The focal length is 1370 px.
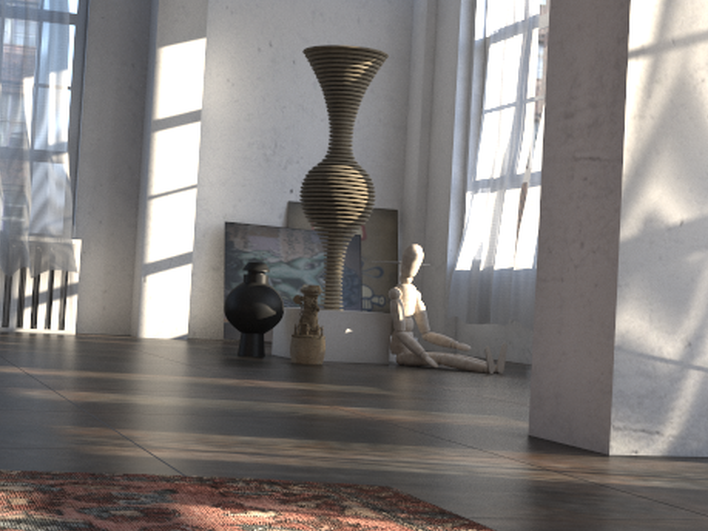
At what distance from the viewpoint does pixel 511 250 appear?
37.2ft

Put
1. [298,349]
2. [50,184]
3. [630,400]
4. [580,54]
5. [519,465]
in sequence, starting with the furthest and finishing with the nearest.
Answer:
[50,184] → [298,349] → [580,54] → [630,400] → [519,465]

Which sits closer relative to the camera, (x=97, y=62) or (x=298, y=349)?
(x=298, y=349)

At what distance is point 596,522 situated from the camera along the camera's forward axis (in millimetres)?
2968

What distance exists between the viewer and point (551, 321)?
4841 millimetres

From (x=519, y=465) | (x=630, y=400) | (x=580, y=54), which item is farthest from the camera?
(x=580, y=54)

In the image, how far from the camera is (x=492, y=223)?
38.3 ft

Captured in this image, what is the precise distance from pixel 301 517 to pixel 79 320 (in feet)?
33.7

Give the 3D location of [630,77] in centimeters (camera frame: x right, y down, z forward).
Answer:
(90, -61, 445)

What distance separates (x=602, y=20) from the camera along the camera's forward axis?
4.62 meters

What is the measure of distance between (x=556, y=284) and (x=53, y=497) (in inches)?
98.6

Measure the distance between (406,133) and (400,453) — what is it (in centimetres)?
986

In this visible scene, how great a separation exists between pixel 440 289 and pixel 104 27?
4.03 metres

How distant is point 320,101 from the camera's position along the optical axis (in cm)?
1348

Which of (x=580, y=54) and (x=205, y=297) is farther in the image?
(x=205, y=297)

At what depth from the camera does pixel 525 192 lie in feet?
39.3

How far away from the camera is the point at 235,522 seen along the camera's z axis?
2.60 metres

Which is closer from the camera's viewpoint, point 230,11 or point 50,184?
point 50,184

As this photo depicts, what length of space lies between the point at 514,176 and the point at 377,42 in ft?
9.42

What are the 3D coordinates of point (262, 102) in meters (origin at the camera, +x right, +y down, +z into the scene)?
(-0.89, -1.59, 13.28)

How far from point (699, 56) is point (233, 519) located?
2.64 m

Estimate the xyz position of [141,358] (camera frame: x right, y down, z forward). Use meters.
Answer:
(-1.36, 0.59, 8.71)

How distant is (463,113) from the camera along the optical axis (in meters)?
12.9
